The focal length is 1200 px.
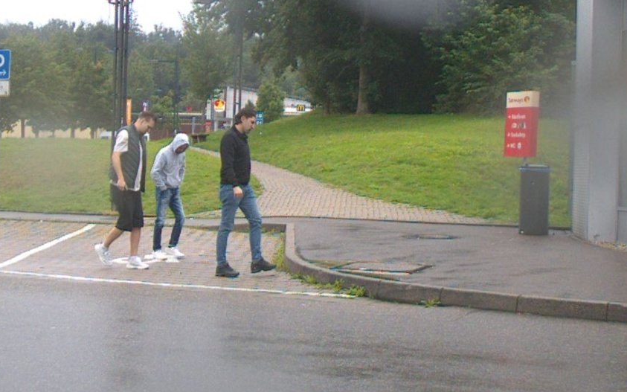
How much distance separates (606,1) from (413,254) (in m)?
5.20

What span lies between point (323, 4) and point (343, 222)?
32501 mm

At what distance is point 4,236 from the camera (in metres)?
18.7

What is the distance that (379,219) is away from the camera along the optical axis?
65.5ft

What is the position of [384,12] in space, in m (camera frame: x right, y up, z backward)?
(2.97, 7.35, -50.55)

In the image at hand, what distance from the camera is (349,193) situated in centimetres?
2511

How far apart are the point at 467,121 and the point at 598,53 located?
22042mm

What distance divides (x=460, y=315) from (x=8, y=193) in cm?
1809

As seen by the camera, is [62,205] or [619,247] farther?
[62,205]

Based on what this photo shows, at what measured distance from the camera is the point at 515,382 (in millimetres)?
7983

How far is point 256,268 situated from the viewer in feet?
45.7

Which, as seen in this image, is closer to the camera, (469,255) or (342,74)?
(469,255)

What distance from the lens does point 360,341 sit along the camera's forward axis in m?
9.16

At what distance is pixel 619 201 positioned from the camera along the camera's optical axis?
17.3m

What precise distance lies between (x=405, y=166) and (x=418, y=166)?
353mm

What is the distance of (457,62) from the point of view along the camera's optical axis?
139 feet

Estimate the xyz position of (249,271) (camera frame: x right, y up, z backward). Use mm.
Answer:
(-737, -819, -13871)

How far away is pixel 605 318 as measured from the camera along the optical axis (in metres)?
10.5

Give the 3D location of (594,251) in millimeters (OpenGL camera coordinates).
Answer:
(3487, -648, -15341)

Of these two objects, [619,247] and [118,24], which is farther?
[118,24]

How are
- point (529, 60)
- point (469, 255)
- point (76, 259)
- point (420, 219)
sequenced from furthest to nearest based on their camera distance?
point (529, 60) → point (420, 219) → point (76, 259) → point (469, 255)

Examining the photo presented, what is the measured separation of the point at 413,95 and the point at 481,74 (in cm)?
1408

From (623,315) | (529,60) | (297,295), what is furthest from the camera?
(529,60)
